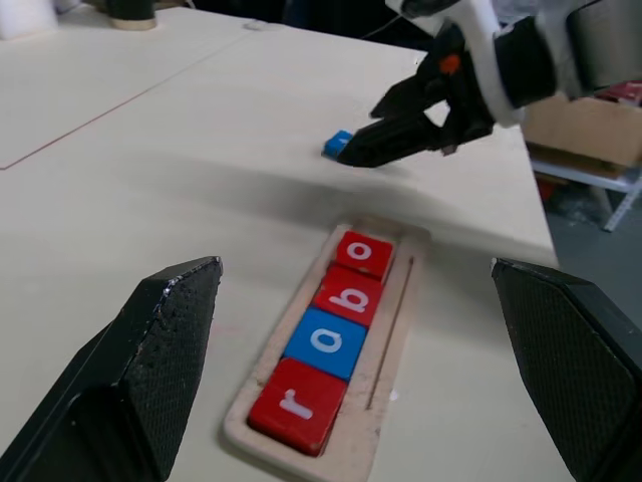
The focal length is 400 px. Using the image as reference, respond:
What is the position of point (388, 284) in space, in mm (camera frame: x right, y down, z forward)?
(39, 24, 222)

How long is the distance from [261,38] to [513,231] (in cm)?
49.0

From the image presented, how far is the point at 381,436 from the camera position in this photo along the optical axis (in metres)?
0.160

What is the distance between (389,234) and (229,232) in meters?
0.103

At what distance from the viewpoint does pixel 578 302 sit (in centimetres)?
7.1

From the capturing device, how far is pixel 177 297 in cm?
7.5

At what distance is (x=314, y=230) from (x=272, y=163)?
0.284ft

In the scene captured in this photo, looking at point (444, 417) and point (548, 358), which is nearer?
point (548, 358)

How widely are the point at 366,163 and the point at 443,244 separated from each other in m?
0.089

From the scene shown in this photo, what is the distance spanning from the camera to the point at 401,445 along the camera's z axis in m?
0.158

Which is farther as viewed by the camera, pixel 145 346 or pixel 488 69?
pixel 488 69

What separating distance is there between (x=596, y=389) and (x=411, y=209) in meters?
0.229

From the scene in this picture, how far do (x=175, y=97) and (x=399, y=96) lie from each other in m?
0.234

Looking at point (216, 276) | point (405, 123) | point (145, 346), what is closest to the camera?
point (145, 346)

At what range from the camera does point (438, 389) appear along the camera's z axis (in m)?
0.179

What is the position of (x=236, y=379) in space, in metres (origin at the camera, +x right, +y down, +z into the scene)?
(-0.036, 0.060, 0.171)

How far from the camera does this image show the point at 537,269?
0.288 ft

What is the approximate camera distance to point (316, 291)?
0.211 meters

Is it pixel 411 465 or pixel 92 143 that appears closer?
pixel 411 465

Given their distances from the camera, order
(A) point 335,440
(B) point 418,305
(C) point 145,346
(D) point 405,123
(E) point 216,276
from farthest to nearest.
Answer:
1. (D) point 405,123
2. (B) point 418,305
3. (A) point 335,440
4. (E) point 216,276
5. (C) point 145,346

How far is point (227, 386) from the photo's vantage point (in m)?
0.169

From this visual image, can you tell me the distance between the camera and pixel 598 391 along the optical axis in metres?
0.064

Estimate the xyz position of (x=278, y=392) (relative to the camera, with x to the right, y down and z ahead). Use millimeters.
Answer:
(-17, 61, 160)
